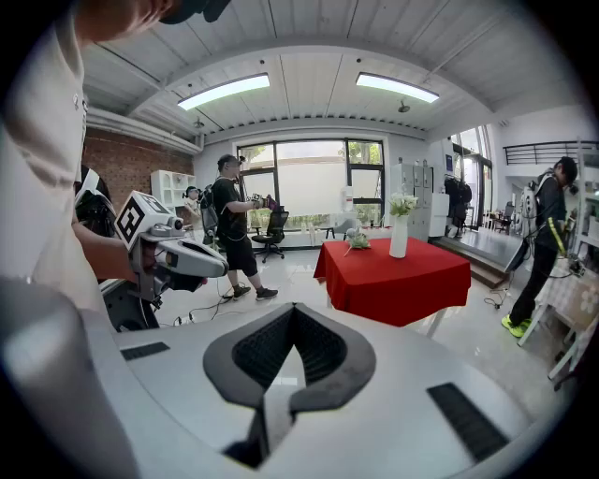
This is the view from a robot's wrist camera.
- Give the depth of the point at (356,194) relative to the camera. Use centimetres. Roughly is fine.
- 331 cm
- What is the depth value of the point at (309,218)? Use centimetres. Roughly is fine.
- 353 cm
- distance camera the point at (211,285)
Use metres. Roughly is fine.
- 1.93 m
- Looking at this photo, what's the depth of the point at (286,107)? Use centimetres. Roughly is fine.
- 208 cm
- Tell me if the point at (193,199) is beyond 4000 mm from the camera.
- No
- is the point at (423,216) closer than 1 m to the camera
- No
